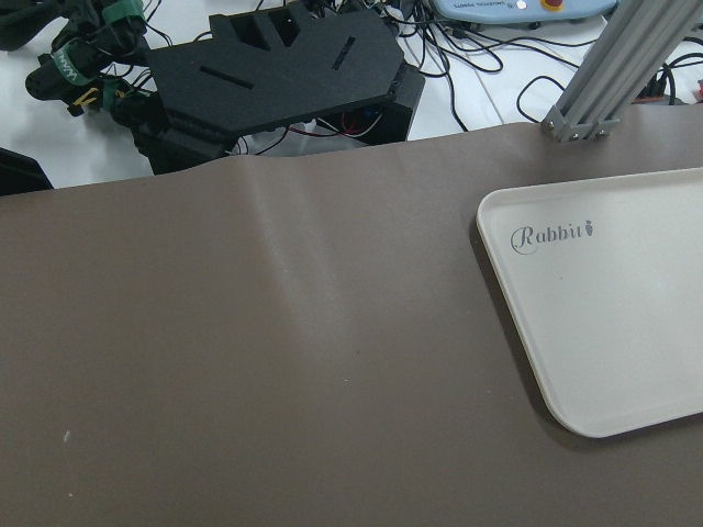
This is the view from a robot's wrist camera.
camera distance the point at (620, 74) minus the point at (569, 507) - 9.3 cm
excess range of the point at (218, 238) relative to the point at (437, 493) - 6.8 cm
the point at (17, 334) distance from viewpoint - 36.1 cm
viewer distance to the point at (443, 388) - 38.5 cm
